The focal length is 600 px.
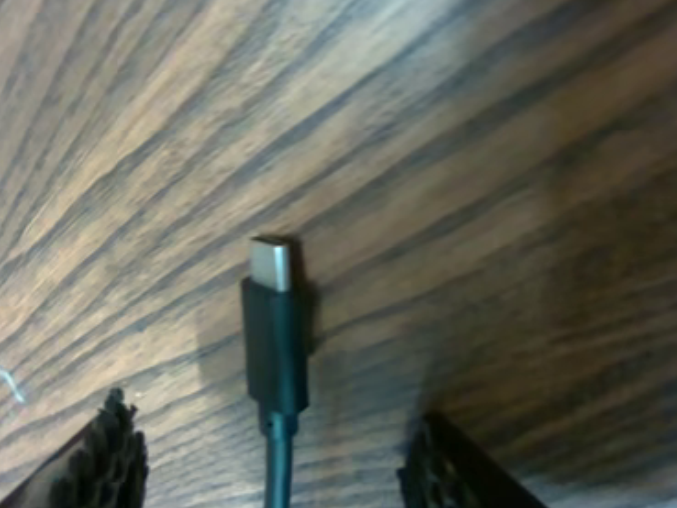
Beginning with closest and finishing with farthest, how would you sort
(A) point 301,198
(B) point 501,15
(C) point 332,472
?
(B) point 501,15
(A) point 301,198
(C) point 332,472

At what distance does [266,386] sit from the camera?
0.317ft

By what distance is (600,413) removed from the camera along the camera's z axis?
0.282ft

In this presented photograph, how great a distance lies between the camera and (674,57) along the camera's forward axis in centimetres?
6.5

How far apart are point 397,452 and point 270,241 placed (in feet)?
0.139

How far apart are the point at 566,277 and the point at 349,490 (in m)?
0.059

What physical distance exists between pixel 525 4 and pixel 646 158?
0.022m

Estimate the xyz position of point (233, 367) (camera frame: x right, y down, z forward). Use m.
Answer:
(-0.020, 0.021, 0.112)

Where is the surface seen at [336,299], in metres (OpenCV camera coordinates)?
(0.000, 0.007, 0.095)

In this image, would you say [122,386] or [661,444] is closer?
[661,444]

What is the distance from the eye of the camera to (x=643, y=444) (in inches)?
3.37

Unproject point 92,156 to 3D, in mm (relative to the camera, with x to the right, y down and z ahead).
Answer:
(-44, -18, 103)

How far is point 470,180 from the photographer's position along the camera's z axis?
0.259 ft

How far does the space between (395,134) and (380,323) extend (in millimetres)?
30

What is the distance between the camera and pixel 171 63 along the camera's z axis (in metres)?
0.089

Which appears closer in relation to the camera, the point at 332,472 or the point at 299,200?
the point at 299,200

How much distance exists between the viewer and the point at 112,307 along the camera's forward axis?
0.119 metres

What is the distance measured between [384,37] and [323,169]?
0.068 feet

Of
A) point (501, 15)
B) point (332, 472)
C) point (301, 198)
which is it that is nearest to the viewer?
point (501, 15)

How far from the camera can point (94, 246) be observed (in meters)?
0.113

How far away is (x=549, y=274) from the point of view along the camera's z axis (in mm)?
80

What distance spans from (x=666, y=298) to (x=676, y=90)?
0.083 feet
